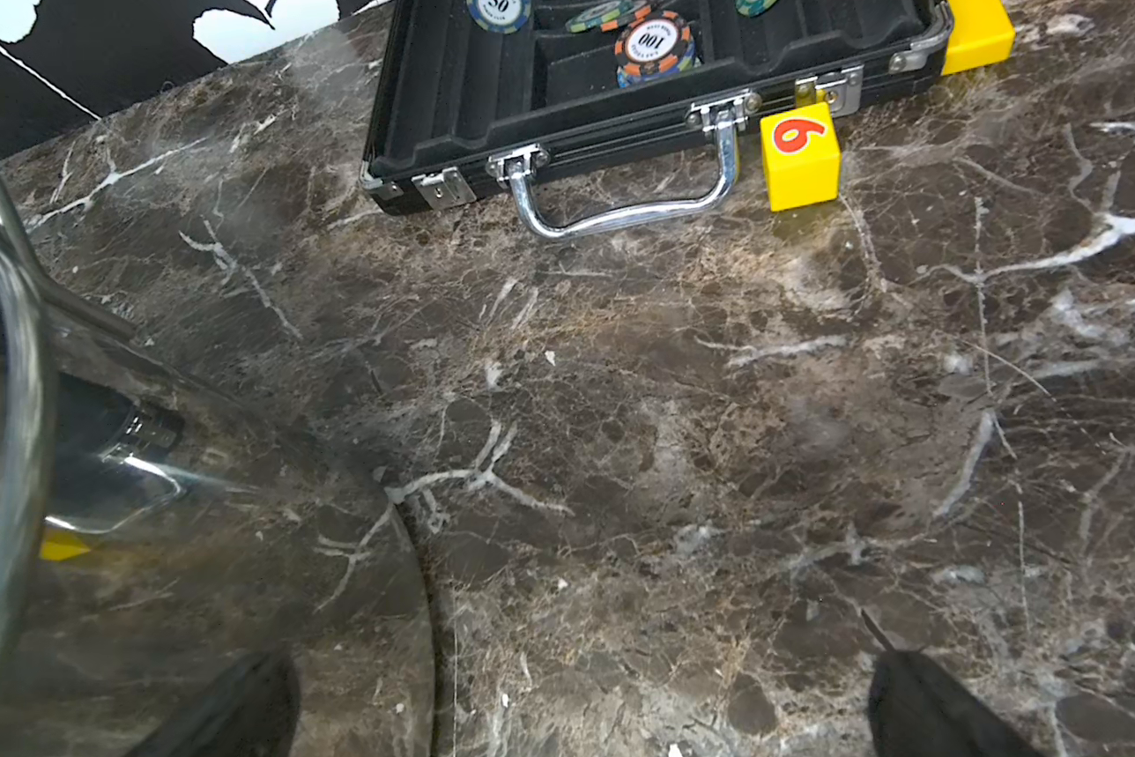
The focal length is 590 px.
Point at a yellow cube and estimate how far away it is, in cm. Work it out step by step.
Pixel: (800, 155)
Edges: (763, 163), (839, 148)
Size in the image = sqrt((839 - 763)^2 + (163 - 148)^2) = 77 px
Real size: about 3.0 cm
Distance = focal length * real size / size in the image = 590 * 3.0 / 77 = 23.0 cm
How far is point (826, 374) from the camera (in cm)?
23.4
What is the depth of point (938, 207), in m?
0.244
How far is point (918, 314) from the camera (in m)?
0.231
